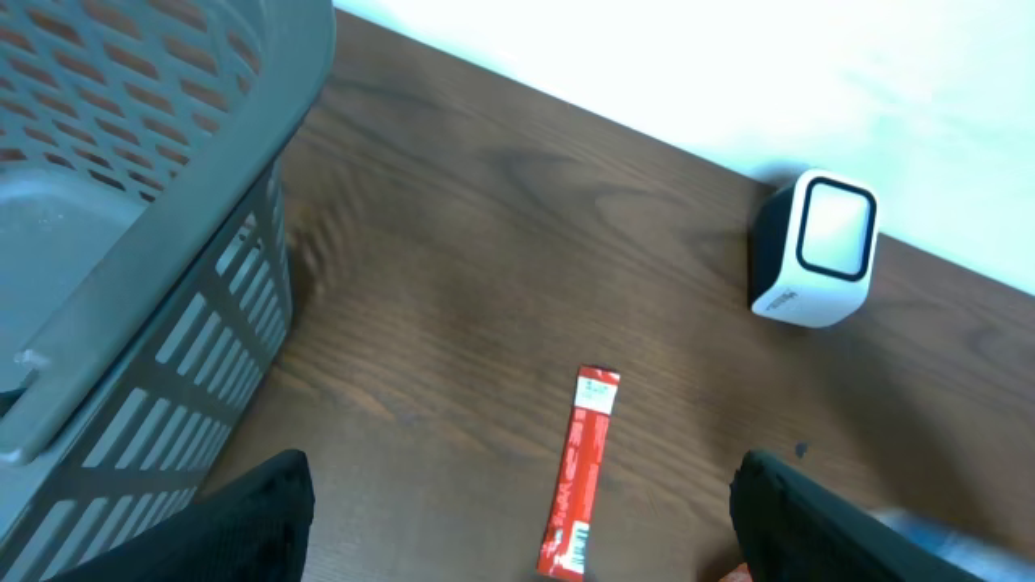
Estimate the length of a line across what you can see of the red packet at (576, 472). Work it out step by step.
Actual size ≈ 3.0 cm
Edges: (559, 469), (597, 477)
Apparent size = √((597 - 559)² + (477 - 469)²) = 39 px
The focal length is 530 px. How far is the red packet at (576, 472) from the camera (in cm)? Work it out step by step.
Depth = focal length · actual size / apparent size = 530 · 3.0 / 39 = 40.8 cm
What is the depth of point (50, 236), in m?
0.36
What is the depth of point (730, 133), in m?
0.52
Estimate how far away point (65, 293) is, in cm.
34.8
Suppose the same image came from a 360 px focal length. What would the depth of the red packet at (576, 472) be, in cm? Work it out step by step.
Depth = focal length · actual size / apparent size = 360 · 3.0 / 39 = 27.7 cm
